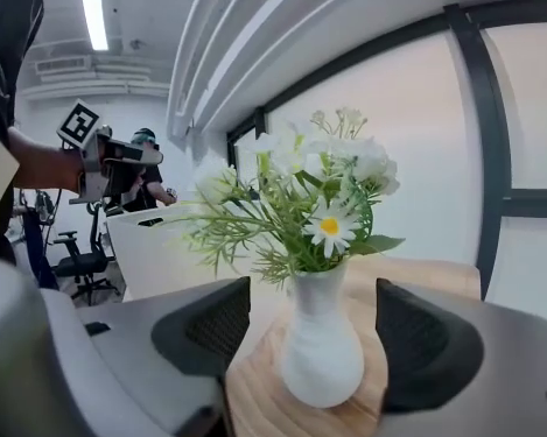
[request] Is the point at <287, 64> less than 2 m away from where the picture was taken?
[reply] yes
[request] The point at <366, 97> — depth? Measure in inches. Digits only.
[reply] 29.1
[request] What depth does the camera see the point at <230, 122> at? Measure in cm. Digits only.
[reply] 192.4
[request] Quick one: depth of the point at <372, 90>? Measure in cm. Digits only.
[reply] 70.0
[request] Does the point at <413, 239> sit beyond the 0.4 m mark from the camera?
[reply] yes
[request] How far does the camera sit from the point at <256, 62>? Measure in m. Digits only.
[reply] 1.025
